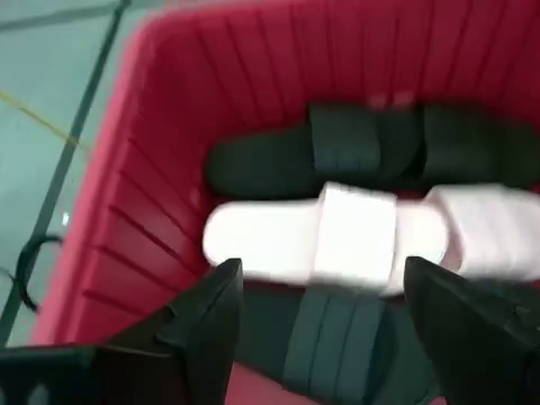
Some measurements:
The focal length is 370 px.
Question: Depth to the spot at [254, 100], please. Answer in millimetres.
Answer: 438 mm

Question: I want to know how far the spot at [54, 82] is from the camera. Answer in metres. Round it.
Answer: 2.11 m

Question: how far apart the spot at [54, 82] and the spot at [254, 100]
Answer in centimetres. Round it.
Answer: 213 cm

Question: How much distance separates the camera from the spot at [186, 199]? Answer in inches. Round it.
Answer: 15 in

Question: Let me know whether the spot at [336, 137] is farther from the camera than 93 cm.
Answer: No

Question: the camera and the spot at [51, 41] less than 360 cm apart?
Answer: Yes

